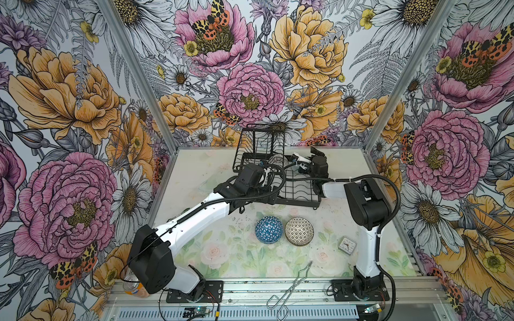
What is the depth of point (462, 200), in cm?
69.0
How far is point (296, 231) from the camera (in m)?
0.88
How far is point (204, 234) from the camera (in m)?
0.90
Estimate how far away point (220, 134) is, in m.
1.21
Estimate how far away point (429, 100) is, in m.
0.82
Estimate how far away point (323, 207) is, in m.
0.99
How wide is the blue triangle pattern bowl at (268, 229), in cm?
11.9
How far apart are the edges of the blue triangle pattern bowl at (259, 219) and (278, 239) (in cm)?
11.6
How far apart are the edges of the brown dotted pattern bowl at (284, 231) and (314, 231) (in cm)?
12.2
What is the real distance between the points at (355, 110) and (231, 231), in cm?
88.3
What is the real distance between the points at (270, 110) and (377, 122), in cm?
60.6
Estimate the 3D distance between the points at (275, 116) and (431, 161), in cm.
71.9
